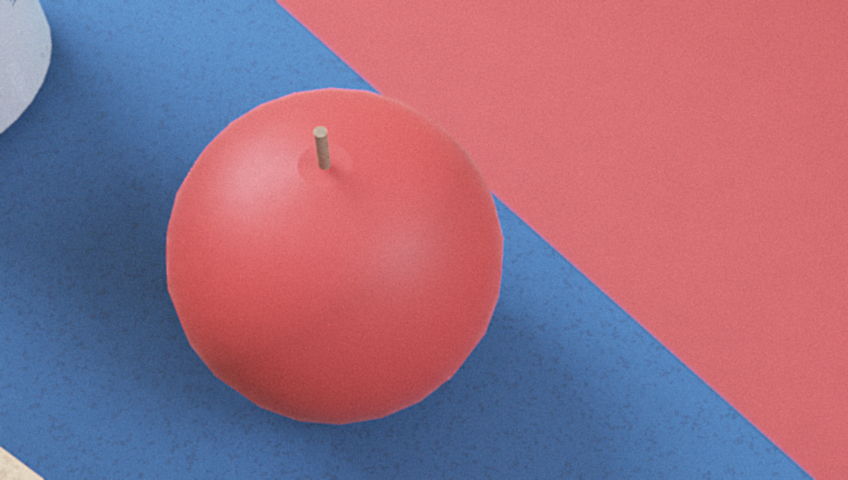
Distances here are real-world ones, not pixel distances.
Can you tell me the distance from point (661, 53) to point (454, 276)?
1.340 meters

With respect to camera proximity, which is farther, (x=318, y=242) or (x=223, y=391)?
(x=223, y=391)

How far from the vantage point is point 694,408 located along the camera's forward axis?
0.806ft

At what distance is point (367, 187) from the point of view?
0.654ft

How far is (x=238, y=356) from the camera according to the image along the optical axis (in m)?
0.204

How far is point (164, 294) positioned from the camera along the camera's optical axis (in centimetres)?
26.2

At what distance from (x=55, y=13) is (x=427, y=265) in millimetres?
172

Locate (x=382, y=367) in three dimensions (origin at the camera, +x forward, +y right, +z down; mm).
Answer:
(202, -8, 24)

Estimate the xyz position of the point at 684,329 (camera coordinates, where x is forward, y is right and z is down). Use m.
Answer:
(1.247, 0.306, 0.105)

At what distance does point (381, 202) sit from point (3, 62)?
12.8 cm

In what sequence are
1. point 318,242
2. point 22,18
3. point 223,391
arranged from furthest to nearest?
point 22,18 → point 223,391 → point 318,242

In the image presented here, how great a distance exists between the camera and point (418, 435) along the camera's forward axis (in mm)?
242

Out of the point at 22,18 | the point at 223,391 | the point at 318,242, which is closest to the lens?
the point at 318,242

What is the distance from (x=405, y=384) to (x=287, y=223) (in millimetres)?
40

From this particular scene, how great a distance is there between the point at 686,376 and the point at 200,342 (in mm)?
114

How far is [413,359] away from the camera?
0.205 metres

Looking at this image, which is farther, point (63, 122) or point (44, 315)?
point (63, 122)

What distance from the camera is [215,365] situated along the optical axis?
212mm

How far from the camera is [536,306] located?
0.260 metres

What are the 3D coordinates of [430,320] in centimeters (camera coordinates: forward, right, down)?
(20.2, 0.1, 1.5)

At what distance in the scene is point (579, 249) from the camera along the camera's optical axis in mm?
1306

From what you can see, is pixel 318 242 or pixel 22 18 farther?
pixel 22 18
